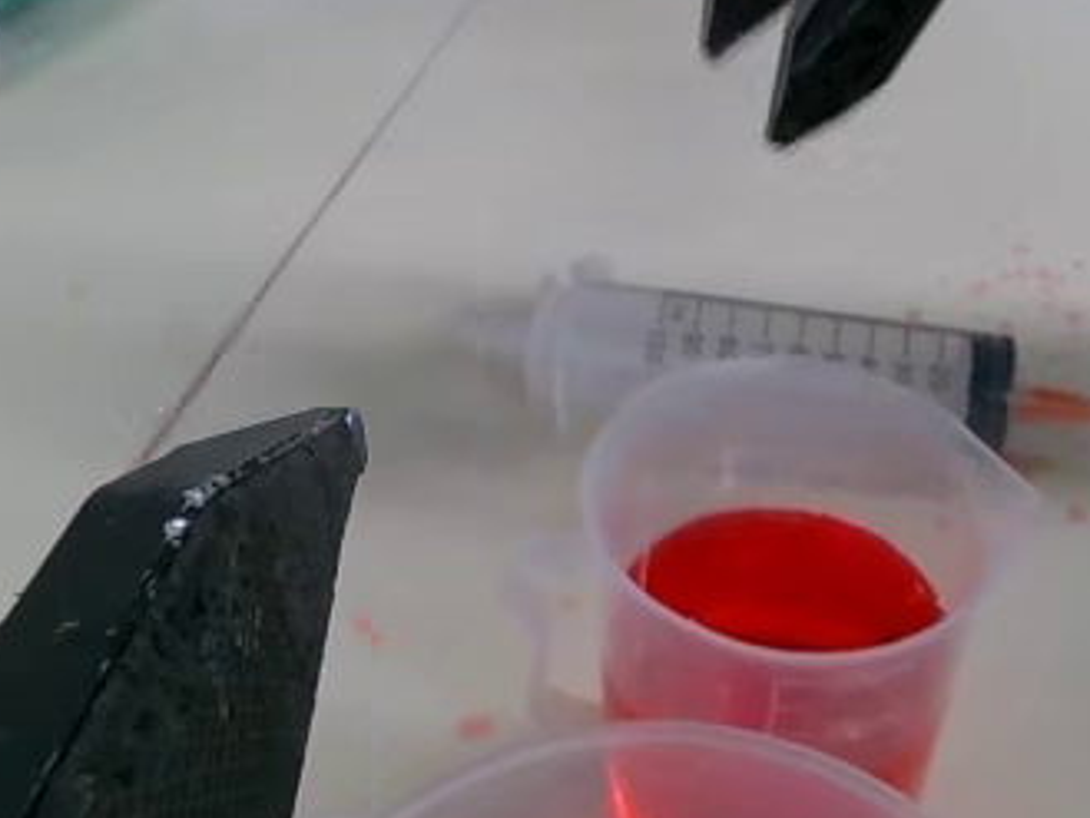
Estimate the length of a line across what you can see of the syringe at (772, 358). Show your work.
Actual size ≈ 16.0 cm
Edges: (471, 342), (1013, 371)
Size in pixels = √((1013 - 471)² + (371 - 342)²) = 543 px
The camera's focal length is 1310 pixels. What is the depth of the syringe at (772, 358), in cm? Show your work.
Distance = focal length · actual size / size in pixels = 1310 · 16.0 / 543 = 38.6 cm
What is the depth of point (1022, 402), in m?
0.391
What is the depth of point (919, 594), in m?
0.253
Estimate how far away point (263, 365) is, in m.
0.384
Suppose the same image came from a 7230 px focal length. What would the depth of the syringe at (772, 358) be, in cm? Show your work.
Distance = focal length · actual size / size in pixels = 7230 · 16.0 / 543 = 213.0 cm
